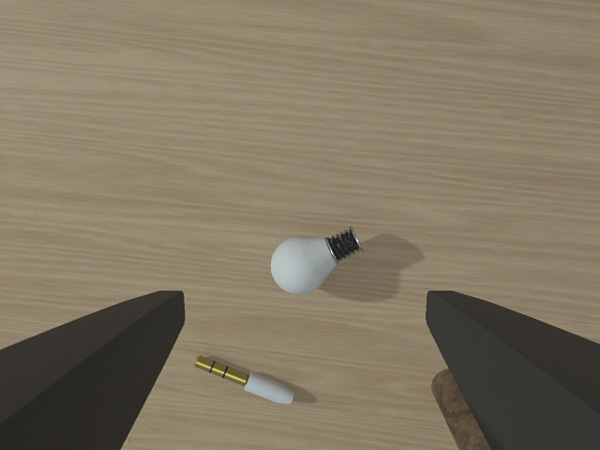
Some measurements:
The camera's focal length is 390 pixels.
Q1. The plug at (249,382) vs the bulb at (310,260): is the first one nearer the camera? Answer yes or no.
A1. No

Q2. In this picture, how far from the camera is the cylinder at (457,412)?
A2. 7.2 in

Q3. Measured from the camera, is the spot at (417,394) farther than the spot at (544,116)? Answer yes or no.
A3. Yes

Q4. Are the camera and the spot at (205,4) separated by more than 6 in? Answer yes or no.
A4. Yes

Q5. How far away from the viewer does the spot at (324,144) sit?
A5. 7.5 in

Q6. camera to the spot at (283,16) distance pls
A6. 7.1 in

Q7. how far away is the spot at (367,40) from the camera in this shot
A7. 7.1 in

